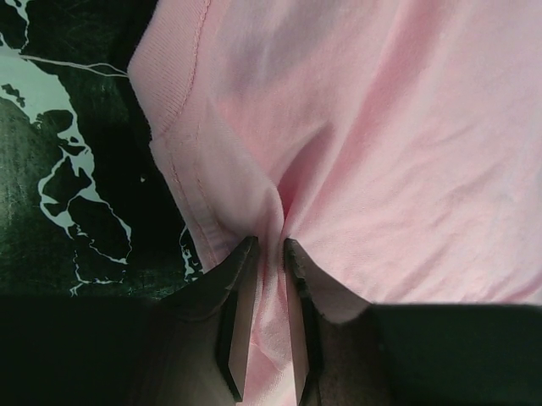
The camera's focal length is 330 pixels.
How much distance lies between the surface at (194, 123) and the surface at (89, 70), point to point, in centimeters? approx 3.6 cm
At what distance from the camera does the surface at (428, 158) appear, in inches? Close to 7.5 in.
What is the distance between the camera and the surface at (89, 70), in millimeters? The camera is 101 mm from the surface at (89, 70).
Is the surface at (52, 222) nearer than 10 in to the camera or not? Yep
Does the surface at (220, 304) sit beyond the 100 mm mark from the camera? Nope
